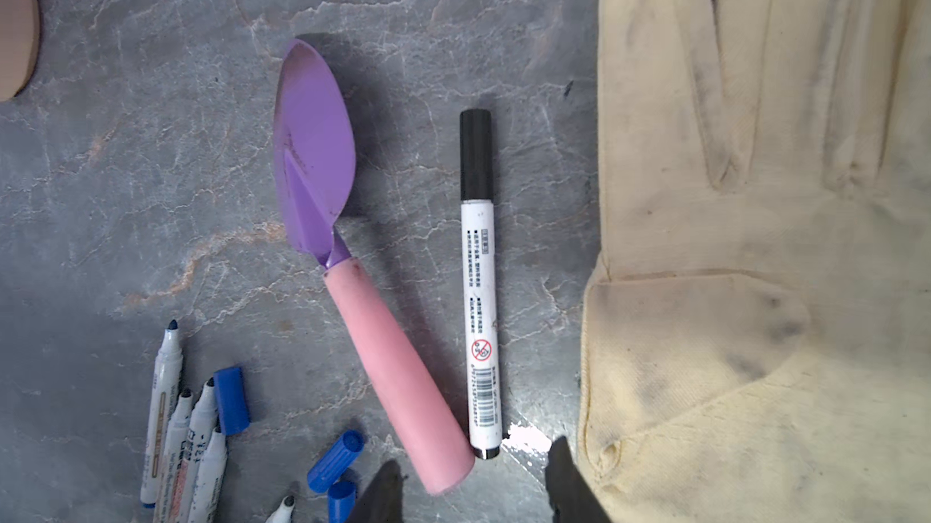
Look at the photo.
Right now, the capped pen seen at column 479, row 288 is 2.9 inches from the gripper tips.
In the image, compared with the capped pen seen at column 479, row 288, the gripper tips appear lower.
